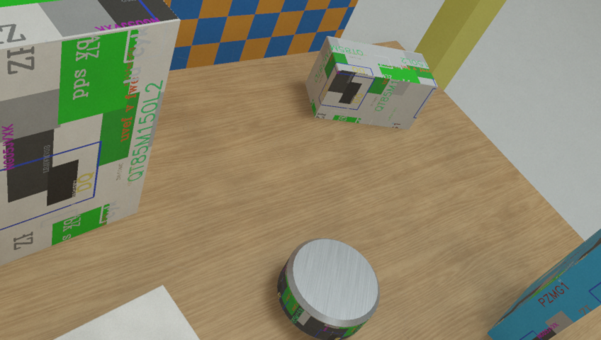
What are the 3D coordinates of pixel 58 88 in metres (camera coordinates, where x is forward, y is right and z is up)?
(0.326, -0.140, 0.047)

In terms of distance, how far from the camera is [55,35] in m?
0.30

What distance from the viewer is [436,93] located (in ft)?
2.56

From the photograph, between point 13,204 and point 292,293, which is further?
point 292,293

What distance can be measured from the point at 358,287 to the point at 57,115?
0.27 meters

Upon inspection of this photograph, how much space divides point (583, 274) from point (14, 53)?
1.403 ft

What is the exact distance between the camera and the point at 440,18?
183.5 centimetres

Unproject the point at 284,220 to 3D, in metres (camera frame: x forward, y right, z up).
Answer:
(0.541, -0.015, -0.049)

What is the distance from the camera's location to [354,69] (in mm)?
616

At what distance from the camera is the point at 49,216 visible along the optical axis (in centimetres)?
41.3

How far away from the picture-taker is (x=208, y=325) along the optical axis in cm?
44.5

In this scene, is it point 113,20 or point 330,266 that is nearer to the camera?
point 113,20

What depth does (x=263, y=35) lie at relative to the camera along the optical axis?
0.84 metres

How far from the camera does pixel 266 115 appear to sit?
2.068 feet

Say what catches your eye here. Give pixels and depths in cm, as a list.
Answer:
- box (368, 83): 63.0 cm
- can (328, 289): 46.3 cm

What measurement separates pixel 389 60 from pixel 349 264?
0.27 meters

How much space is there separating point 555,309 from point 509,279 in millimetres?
119

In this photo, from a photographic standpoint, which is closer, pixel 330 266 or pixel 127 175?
pixel 127 175
